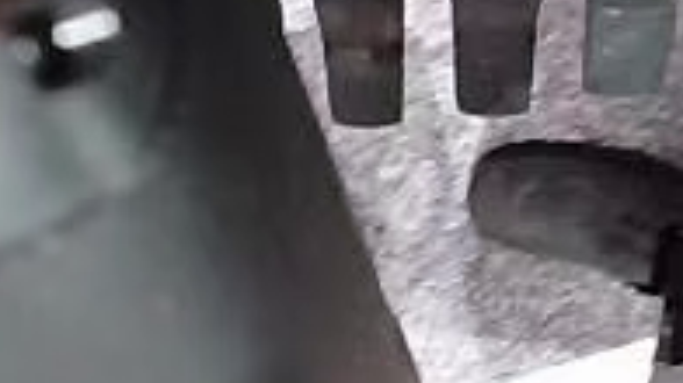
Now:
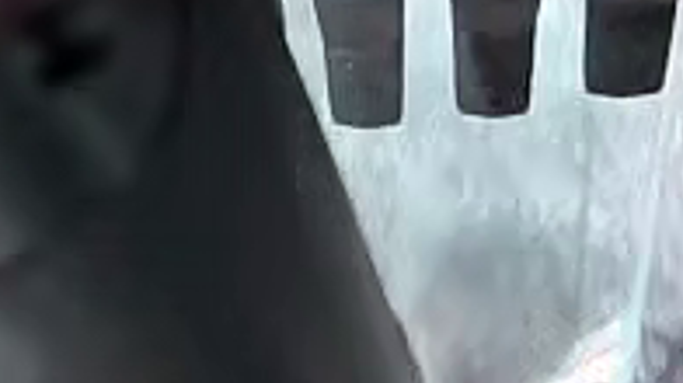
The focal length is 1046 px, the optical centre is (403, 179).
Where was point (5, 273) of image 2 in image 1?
on the gripper
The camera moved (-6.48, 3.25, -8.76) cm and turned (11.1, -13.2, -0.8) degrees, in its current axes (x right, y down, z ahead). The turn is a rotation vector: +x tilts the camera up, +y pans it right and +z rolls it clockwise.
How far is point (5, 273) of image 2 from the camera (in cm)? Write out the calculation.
In image 1: it moves with the camera, so can't triangulate
Depth ≈ 6.0 cm
